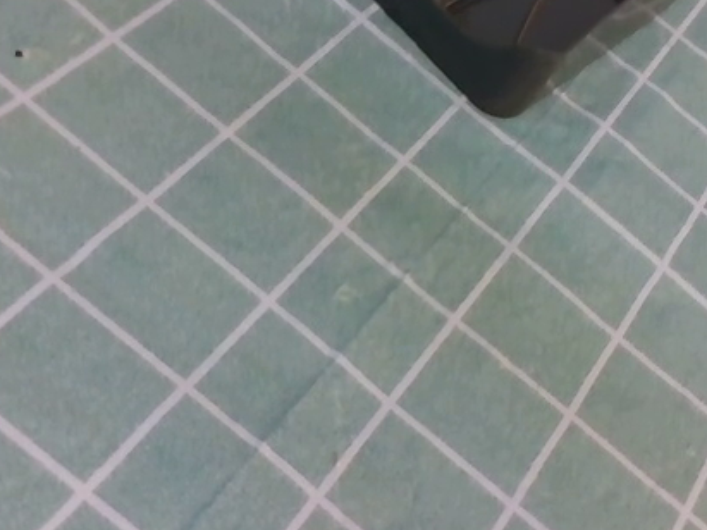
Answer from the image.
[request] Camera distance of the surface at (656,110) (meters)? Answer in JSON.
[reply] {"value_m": 0.430}
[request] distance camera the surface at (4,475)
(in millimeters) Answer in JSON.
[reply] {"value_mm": 269}
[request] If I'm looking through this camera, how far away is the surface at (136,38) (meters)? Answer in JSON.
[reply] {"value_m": 0.352}
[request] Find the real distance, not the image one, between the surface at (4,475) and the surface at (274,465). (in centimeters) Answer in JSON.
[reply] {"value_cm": 7.1}
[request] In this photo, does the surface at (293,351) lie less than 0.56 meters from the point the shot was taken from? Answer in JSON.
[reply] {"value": true}
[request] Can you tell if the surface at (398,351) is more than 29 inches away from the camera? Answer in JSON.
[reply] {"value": false}
